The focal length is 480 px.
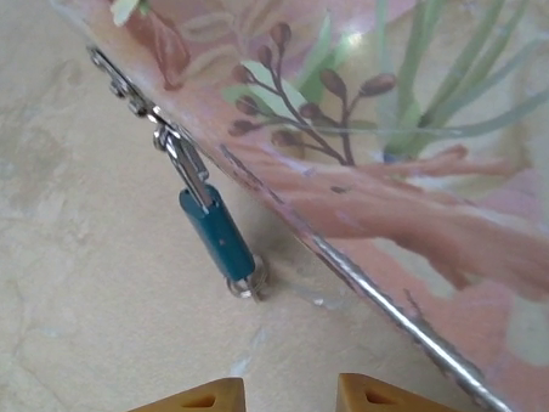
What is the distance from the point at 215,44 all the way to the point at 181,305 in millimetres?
115

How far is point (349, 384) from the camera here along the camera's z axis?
0.277ft

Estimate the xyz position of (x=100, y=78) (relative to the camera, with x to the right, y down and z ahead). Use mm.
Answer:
(-89, -65, 249)

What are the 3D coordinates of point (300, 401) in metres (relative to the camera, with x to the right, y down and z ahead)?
(0.008, 0.058, 0.138)

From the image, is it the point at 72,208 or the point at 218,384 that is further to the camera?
the point at 72,208

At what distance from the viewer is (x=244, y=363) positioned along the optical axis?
151mm

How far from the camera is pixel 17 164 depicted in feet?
0.85

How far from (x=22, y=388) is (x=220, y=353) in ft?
0.33

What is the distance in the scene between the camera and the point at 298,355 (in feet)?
0.47

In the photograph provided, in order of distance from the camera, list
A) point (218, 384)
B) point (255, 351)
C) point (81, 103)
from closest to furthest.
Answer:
point (218, 384), point (255, 351), point (81, 103)

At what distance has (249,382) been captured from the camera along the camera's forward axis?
148 millimetres

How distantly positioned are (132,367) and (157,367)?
12mm

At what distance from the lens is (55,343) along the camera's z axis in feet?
0.65

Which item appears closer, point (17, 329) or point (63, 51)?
point (17, 329)

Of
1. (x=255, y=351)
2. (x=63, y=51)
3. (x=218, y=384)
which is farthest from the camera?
(x=63, y=51)

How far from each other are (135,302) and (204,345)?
3.9 cm

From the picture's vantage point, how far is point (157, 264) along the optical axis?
18.5 cm

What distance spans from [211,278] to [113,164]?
0.277 feet

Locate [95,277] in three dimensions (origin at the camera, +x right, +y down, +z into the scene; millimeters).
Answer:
(-74, 30, 199)

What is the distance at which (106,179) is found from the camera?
0.22 metres

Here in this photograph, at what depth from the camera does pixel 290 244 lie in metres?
0.16

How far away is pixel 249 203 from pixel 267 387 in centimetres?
6.4

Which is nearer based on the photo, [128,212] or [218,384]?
[218,384]
